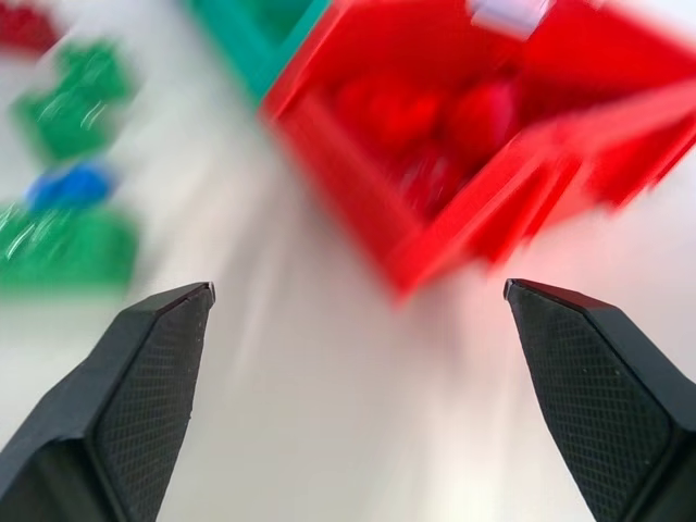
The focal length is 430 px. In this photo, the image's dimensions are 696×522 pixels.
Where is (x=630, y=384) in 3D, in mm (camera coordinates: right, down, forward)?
(42, 18, 62)

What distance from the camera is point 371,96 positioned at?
0.603ft

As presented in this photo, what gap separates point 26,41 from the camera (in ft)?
0.798

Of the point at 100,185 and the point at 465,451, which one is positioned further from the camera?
the point at 100,185

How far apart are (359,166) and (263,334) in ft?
0.242

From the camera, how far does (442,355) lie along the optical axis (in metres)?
0.149

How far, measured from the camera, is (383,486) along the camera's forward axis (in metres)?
0.124

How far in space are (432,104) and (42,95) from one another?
0.185 metres

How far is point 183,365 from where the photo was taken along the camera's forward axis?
3.27 inches

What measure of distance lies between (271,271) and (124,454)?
11.6cm

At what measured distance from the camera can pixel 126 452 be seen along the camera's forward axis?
6.0 cm

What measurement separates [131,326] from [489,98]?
0.177m

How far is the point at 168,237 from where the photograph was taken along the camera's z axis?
181 millimetres

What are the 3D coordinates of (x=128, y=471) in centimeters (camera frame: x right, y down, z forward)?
(-3.1, 3.0, 6.1)

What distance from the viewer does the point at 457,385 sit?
143 millimetres

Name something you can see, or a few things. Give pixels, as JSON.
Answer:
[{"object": "red bin", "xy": [457, 185]}]

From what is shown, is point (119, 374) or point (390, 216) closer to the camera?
point (119, 374)

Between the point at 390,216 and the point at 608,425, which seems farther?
the point at 390,216
